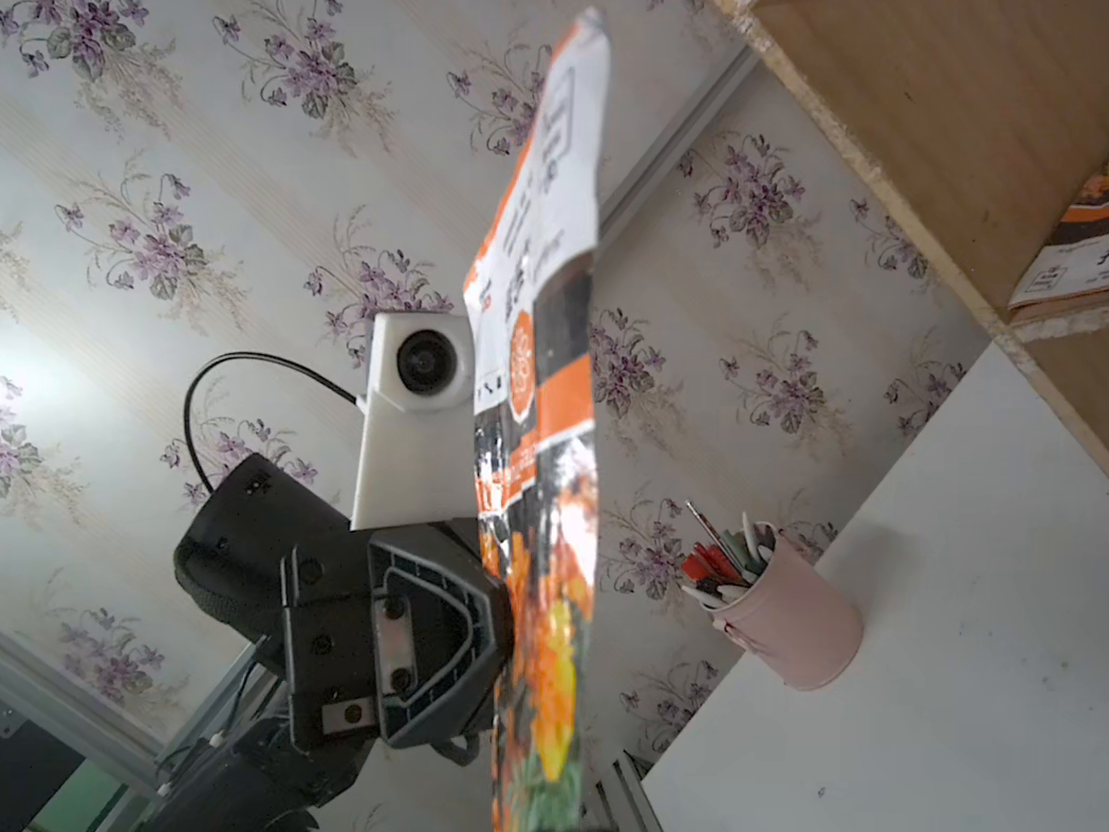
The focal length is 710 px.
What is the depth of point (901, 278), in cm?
80.3
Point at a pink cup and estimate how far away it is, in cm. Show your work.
Location: (795, 623)
Opposite edges: (762, 658), (828, 582)
Span in the image = √((828 - 762)² + (658 - 582)²) = 101 px
Actual span ≈ 8.4 cm
Distance from the camera = focal length × actual span / span in the image = 710 × 8.4 / 101 = 59.0 cm
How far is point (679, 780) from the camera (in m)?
0.70
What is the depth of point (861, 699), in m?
0.58
